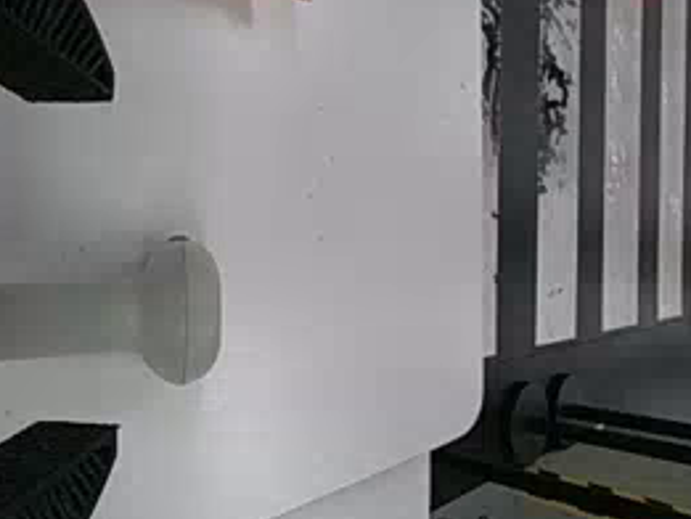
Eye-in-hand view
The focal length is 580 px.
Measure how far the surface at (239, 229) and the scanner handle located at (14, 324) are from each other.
135 mm

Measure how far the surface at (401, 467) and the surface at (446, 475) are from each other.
1481 mm

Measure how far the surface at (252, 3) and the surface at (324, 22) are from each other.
62 mm

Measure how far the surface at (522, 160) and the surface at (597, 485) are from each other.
1226 mm

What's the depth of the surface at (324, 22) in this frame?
400 mm

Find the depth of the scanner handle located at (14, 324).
256 mm

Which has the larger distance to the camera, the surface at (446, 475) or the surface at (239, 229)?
the surface at (446, 475)

